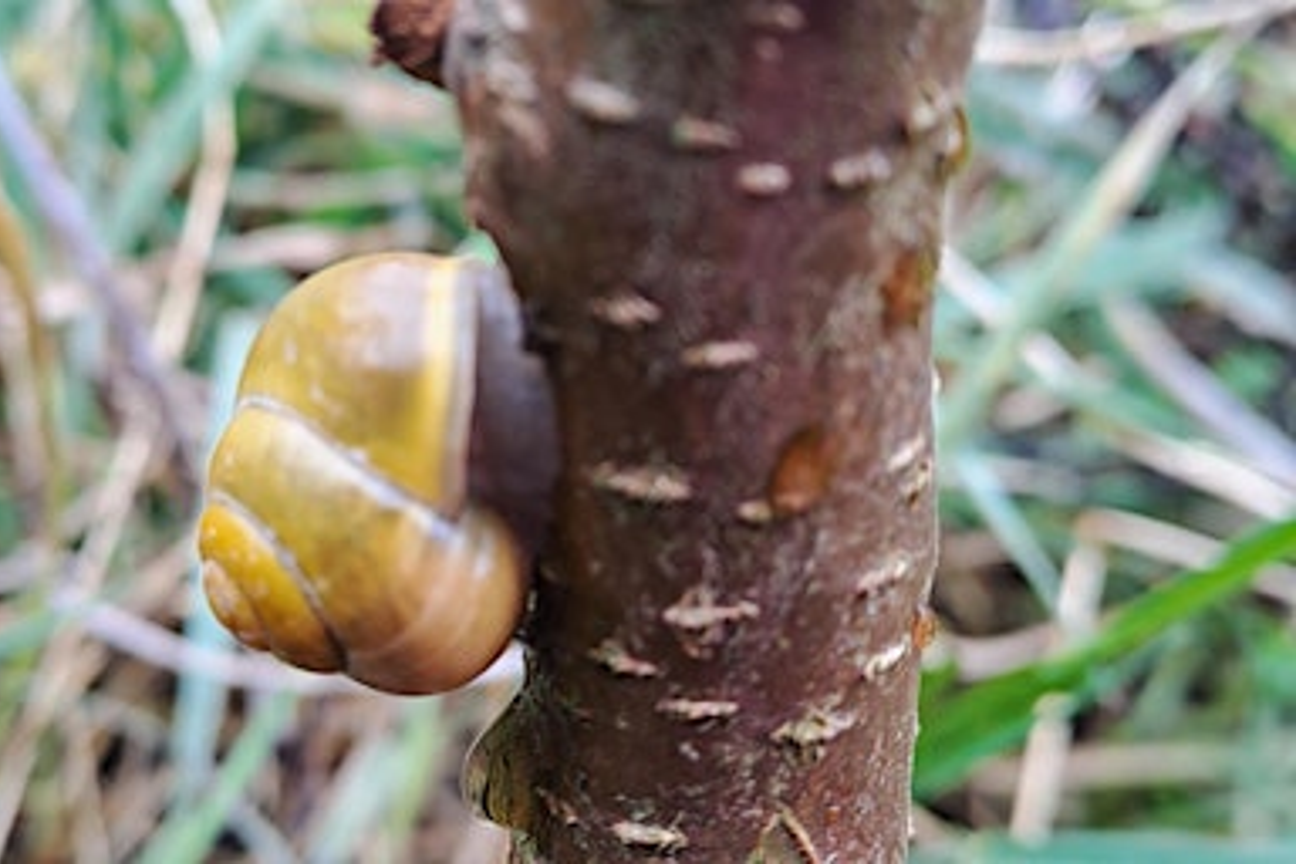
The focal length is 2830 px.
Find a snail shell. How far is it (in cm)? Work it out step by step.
Position in the image: (379, 477)
Edges: (345, 673), (420, 258)
Span in the image = sqrt((420 - 345)^2 + (673 - 258)^2) = 422 px
True span ≈ 1.9 cm
Distance = focal length * true span / span in the image = 2830 * 1.9 / 422 = 12.7 cm
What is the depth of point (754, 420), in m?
0.125
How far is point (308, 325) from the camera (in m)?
0.129
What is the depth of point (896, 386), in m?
0.126
